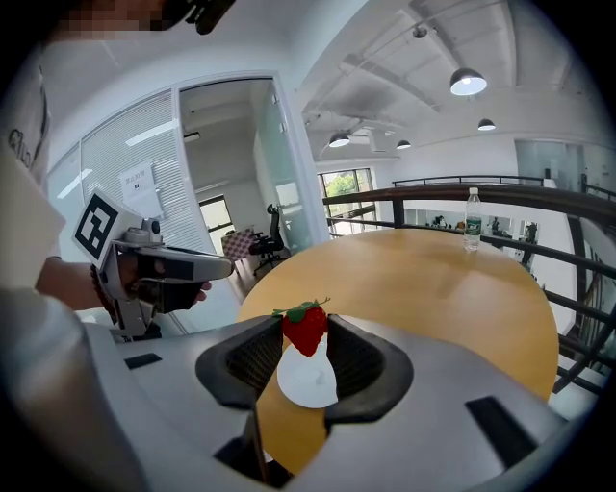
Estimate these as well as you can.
The picture puts the red strawberry seen at (305, 329) at a depth of 9.5 centimeters.
Comparing the point at (359, 113) and the point at (229, 340), the more distant object is the point at (359, 113).
Looking through the camera, the point at (407, 197) is about 71.9 centimeters away.
